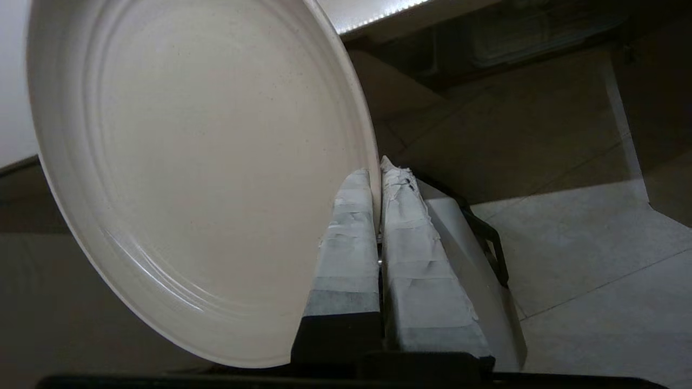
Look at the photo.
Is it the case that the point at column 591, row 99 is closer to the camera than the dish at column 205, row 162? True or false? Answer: false
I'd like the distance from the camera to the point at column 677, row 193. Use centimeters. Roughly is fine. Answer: 75
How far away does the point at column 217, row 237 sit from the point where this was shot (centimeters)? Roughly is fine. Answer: 20
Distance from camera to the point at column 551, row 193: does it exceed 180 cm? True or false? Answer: false
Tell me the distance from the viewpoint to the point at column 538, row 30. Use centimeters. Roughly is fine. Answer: 72
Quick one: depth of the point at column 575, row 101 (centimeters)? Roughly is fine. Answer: 95
